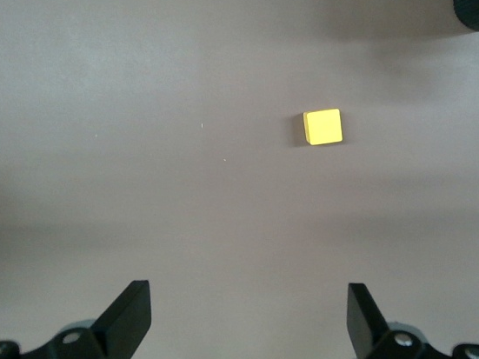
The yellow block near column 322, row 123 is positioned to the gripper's right.
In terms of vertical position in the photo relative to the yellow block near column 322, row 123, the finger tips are further down.
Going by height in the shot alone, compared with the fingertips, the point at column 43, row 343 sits lower.
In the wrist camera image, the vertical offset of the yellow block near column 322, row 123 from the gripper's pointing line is 9 cm up.
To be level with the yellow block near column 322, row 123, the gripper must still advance 36 cm.
